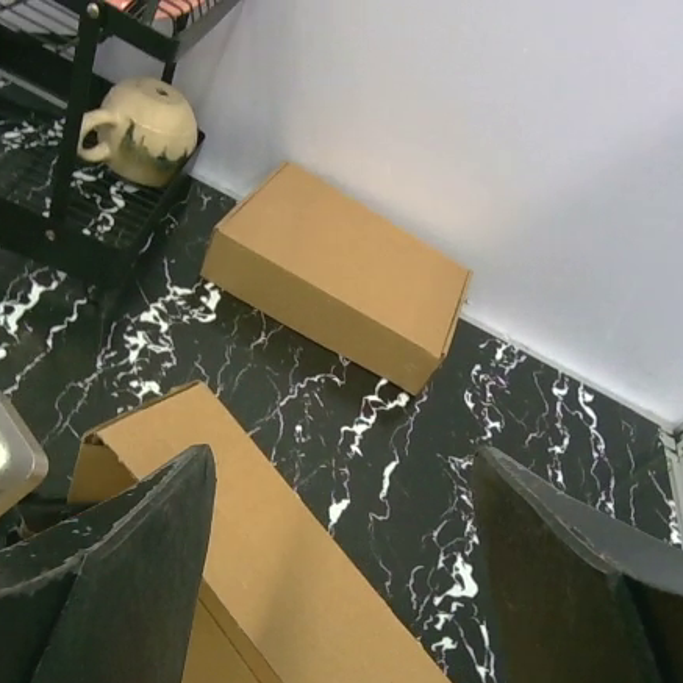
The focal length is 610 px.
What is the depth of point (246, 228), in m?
0.612
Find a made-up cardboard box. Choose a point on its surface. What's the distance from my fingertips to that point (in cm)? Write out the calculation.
Where the fingertips would meet: pixel (341, 461), depth ≈ 14.9 cm
Made-up cardboard box: pixel (299, 250), depth ≈ 62.5 cm
Forward = object depth - fingertip depth = 62.5 - 14.9 = 47.6 cm
Right of the fingertips ≈ -4.8 cm
Down from the fingertips ≈ -15.3 cm
Distance = √(forward² + right² + down²) = √(47.6² + (-4.8)² + (-15.3)²) = 50.2 cm
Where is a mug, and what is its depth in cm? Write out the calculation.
Location: (143, 124)
Edge pixels: (118, 175), (162, 82)
Span in pixels = √((162 - 118)² + (175 - 82)²) = 103 px
Real span ≈ 10.8 cm
Depth = focal length × real span / span in pixels = 610 × 10.8 / 103 = 64.0 cm
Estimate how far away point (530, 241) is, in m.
0.724
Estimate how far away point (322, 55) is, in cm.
64.0
